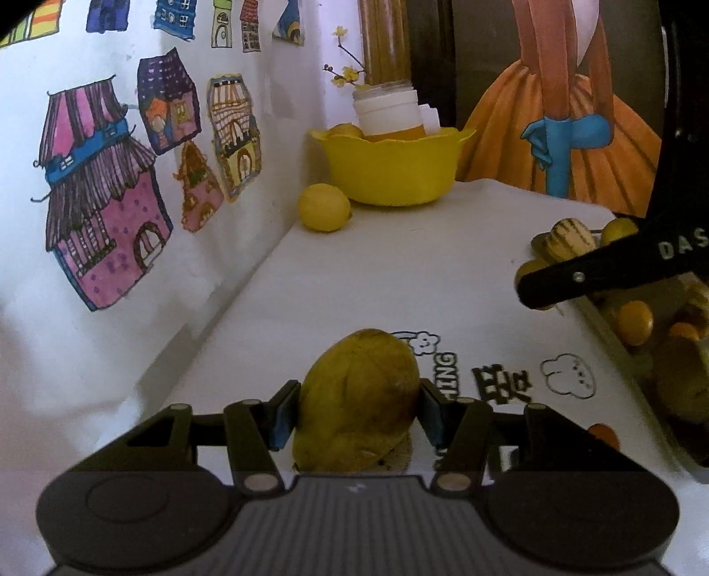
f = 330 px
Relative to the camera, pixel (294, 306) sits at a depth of 10.0 inches.
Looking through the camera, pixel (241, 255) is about 10.3 inches away.
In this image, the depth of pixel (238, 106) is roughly 8.8 inches.
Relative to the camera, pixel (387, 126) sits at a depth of 14.0 inches.
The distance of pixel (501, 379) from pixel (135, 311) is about 8.5 inches.
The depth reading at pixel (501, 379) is 7.3 inches.
